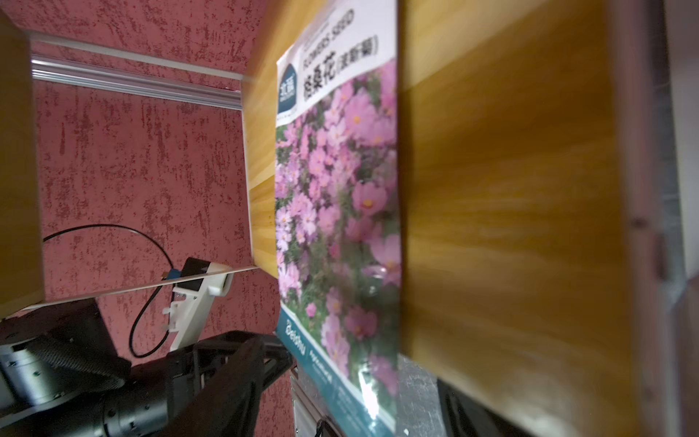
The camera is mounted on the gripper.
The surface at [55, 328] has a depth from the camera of 18.9 cm.
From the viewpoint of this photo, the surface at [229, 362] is 8.0 cm away.
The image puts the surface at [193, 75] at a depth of 59.6 cm.
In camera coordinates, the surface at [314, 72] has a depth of 10.8 cm.
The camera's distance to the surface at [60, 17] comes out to 41.2 cm.
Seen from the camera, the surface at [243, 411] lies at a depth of 8.2 cm.
